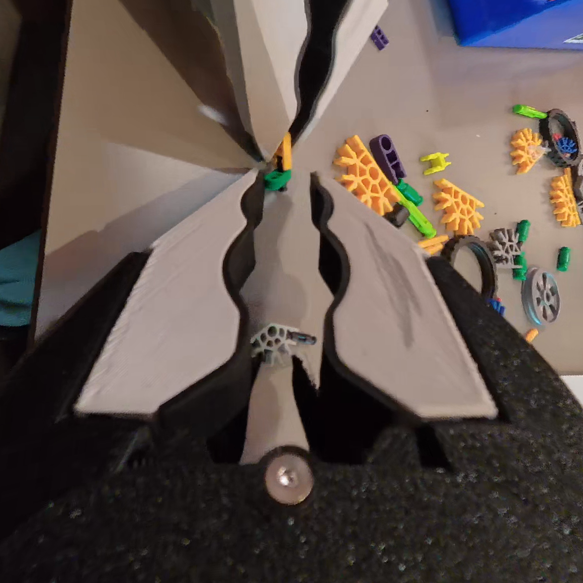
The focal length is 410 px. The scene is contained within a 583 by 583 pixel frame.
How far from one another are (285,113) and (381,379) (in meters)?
0.090

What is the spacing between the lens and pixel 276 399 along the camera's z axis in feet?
0.509

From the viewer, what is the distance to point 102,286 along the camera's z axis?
0.087 metres

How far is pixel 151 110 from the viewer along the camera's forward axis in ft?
0.413

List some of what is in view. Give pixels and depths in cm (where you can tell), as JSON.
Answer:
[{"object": "grey connector", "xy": [270, 342], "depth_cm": 15.1}, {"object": "orange connector", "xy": [284, 150], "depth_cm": 14.1}, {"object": "green rod", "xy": [273, 180]}]

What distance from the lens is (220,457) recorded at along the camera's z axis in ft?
0.469

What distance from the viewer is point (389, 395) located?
0.070 metres

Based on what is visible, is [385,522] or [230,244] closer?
[385,522]

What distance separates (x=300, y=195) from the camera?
0.160 m

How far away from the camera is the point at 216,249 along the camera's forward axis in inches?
3.78

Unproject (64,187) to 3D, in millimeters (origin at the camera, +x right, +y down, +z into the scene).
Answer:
(-66, -31, 114)

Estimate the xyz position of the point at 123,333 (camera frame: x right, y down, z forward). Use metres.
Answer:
(-0.031, 0.007, 0.078)

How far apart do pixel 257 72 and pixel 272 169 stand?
0.152ft

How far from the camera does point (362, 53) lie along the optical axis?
180mm

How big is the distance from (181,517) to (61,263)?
0.287ft
